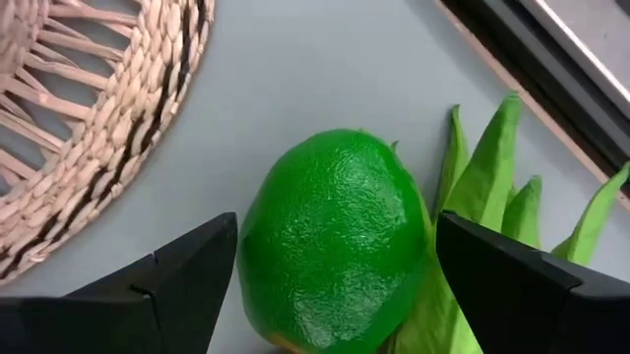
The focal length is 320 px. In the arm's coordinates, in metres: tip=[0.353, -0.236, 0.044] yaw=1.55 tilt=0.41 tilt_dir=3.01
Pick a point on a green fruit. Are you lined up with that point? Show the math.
Green fruit: at (335, 241)
Spot straight below the gripper: (343, 228)
Error right in the image ≈ -0.004 m
Error up in the image ≈ -0.003 m
Image right, in the arm's axes = (cos(yaw), sin(yaw)) = (cos(1.55), sin(1.55)) = (0.021, 1.000)
Image up, in the arm's axes = (-sin(yaw), cos(yaw)) = (-1.000, 0.021)
Move = error right · image right + error up · image up = -0.004 · (0.021, 1.000) + (-0.003) · (-1.000, 0.021) = (0.003, -0.004) m
Goal = tip + move = (0.353, -0.236) + (0.003, -0.004) = (0.356, -0.240) m
Length of the move = √(0.003² + (-0.004)²) = 0.005 m
Lined up (within 0.02 m)? 0.005 < 0.02, so yes
